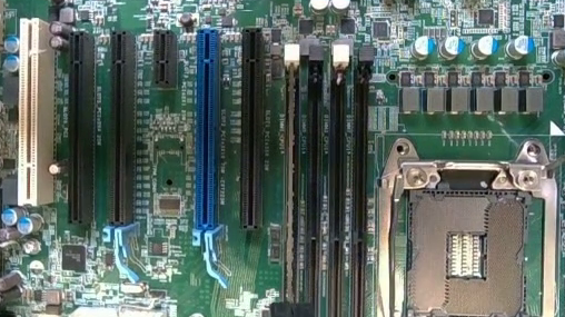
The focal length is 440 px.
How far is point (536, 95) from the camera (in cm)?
18.6
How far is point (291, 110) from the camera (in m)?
0.175
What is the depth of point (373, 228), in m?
0.198
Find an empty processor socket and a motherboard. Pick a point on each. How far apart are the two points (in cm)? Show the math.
Empty processor socket: pixel (463, 258), depth: about 19.5 cm
Motherboard: pixel (169, 180), depth: about 20.8 cm
Difference in the image plane: about 13.8 cm
Depth difference = 20.8 - 19.5 = 1.3 cm
Distance = sqrt(difference in the image plane^2 + depth difference^2) = sqrt(13.8^2 + 1.3^2) = 13.9 cm
